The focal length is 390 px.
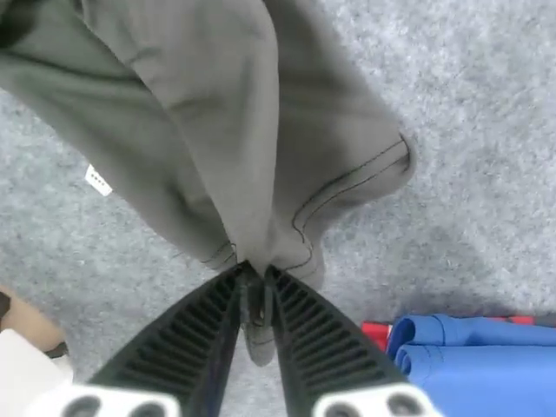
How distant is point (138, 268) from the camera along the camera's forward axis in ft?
0.715

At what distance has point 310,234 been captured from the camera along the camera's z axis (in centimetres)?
20.7

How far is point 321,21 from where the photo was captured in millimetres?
179

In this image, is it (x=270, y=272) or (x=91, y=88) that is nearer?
(x=270, y=272)

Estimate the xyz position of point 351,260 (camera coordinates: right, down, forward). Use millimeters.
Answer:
(38, 30, 229)

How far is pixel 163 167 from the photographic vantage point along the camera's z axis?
0.186 meters

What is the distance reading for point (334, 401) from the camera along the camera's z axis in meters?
0.075

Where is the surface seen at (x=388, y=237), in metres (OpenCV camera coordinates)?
(0.059, 0.017, 0.227)

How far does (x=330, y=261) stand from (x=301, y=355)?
0.455 ft

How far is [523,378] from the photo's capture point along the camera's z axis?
0.215 m

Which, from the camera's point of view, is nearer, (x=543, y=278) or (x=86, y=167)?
(x=86, y=167)

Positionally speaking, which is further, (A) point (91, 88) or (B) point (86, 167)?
(B) point (86, 167)

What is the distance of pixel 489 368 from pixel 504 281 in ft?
0.196

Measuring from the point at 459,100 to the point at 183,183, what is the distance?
0.479ft

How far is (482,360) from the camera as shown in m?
0.210

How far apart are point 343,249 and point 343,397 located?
0.152m

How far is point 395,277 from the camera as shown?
9.33 inches
